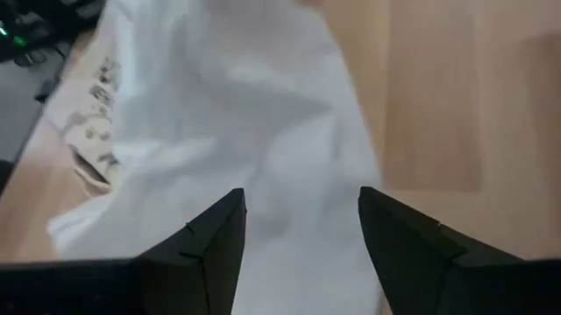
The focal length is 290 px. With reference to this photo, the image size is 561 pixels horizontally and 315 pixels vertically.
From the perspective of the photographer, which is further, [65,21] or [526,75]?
[65,21]

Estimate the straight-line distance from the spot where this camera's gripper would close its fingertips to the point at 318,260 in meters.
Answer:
0.05

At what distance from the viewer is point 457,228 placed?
0.13m

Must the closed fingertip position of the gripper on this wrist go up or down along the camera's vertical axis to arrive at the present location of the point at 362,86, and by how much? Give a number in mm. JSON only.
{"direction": "up", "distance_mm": 62}

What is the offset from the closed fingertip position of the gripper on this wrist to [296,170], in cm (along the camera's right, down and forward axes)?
(0.0, -1.0, 6.3)

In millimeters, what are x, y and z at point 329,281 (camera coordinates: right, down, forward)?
(25, 63, 143)

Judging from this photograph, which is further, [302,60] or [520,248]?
[302,60]

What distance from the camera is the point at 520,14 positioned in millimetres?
148

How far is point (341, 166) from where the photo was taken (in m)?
0.16

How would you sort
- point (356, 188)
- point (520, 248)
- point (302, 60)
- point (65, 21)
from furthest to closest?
1. point (65, 21)
2. point (302, 60)
3. point (356, 188)
4. point (520, 248)

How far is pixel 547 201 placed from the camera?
0.12 metres

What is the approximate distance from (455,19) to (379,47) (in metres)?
0.04

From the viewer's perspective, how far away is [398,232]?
79mm

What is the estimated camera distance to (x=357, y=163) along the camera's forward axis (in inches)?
6.24

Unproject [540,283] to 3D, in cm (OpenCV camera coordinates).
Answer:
(3.9, 1.9, 4.2)

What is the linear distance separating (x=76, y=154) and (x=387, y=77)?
0.876ft

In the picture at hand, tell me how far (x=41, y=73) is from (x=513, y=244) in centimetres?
59.5

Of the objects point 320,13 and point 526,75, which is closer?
point 526,75

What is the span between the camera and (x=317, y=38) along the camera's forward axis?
0.20 meters

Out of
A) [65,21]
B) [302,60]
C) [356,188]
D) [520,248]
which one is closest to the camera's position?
[520,248]

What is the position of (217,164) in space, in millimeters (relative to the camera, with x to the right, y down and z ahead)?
(-42, 6, 196)

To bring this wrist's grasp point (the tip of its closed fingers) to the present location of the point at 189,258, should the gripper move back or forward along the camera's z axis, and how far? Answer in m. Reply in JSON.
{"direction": "back", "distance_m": 0.052}

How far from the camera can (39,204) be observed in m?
0.30

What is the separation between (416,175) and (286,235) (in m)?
0.08

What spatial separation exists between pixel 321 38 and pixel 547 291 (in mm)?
192

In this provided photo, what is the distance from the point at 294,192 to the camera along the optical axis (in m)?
0.17
